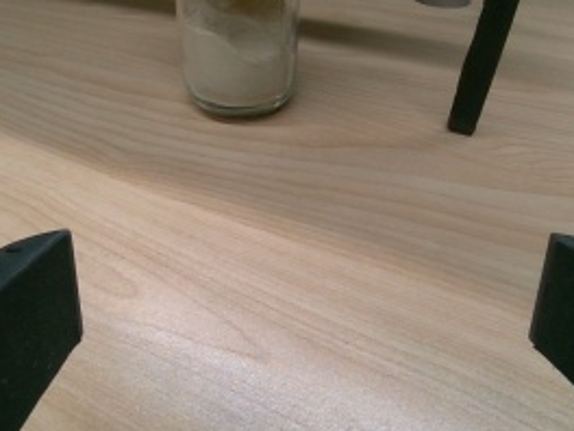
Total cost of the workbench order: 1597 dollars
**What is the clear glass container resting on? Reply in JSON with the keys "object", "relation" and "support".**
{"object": "clear glass container", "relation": "on", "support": "wooden surface"}

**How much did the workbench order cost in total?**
1597 dollars

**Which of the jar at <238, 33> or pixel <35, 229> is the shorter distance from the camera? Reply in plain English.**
I'd say pixel <35, 229>.

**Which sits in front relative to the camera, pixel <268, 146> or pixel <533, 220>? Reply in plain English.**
Pixel <533, 220>.

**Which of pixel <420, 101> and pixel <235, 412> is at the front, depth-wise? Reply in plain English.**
Pixel <235, 412> sits closer.

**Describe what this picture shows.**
A glass container with pale contents stands on a light wood-grain surface, with a thin black leg-like piece to its right and two black gripper fingers at the lower edges.

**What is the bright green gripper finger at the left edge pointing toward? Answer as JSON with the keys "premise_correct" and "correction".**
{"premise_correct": false, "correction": "The gripper finger at the left edge is black, not bright green."}

